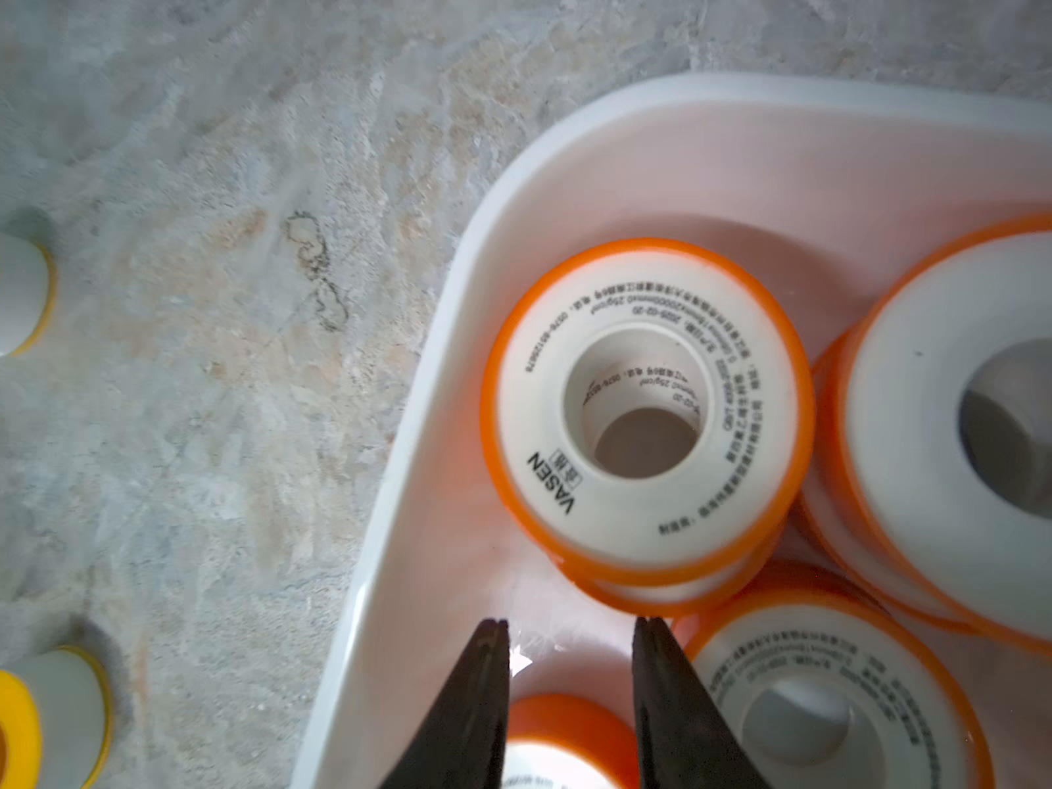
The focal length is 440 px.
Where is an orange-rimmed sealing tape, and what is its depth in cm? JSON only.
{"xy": [830, 431], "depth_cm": 9.1}
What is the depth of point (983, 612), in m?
0.077
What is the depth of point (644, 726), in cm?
8.6
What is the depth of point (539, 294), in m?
0.102
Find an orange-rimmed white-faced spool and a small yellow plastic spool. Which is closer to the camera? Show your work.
Orange-rimmed white-faced spool: at (584, 458), depth ≈ 9.6 cm
Small yellow plastic spool: at (54, 688), depth ≈ 17.5 cm
Depths: 9.6 < 17.5
Closer to the camera: orange-rimmed white-faced spool
